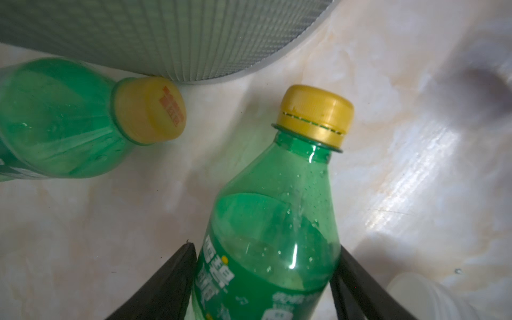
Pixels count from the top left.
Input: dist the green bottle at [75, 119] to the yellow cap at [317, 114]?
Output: 0.108 meters.
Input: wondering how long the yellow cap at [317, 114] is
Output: 0.028 meters.
